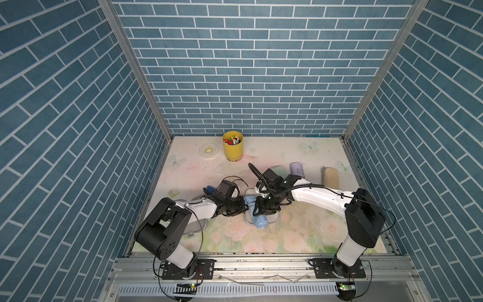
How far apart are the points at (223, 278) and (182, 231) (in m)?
0.402
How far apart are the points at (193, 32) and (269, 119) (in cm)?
59.8
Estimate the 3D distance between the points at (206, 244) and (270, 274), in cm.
29.6
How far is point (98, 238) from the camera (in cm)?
67.9
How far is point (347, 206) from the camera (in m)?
0.476
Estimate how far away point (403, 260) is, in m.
0.793
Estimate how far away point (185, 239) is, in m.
0.829
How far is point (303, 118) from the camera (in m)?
1.157
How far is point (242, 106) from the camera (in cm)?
108.5
